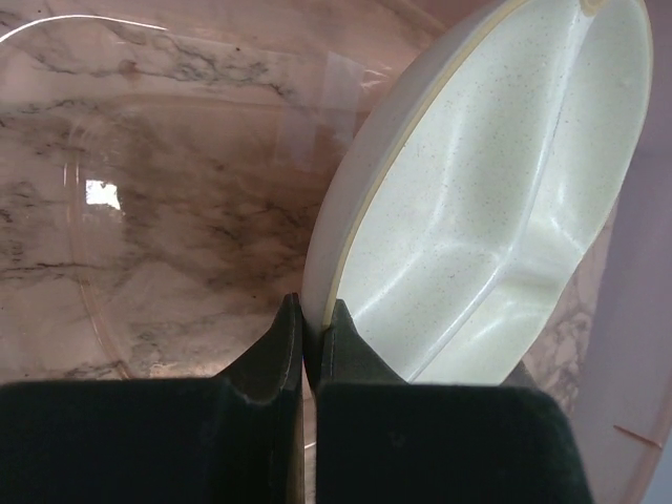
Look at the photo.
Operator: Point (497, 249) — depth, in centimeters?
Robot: 20.4 cm.
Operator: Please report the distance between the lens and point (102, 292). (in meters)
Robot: Roughly 0.195 m.
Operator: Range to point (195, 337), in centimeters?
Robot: Roughly 22.7 cm from the viewpoint.
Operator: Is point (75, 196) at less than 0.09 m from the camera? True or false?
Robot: false
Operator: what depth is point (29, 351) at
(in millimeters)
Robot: Somewhere near 181 mm.
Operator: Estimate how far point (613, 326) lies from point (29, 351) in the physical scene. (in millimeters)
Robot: I'd say 683 mm.
